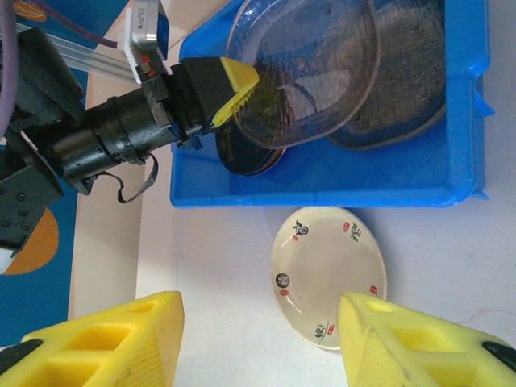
To bring the beige plate seen at (326, 254) to the plastic bin seen at (434, 169), should the robot move it toward the left or the right side of the image? Format: JSON
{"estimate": "right"}
The direction from the beige plate seen at (326, 254) to the plastic bin seen at (434, 169) in the image: down or up? Format: JSON
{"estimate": "up"}
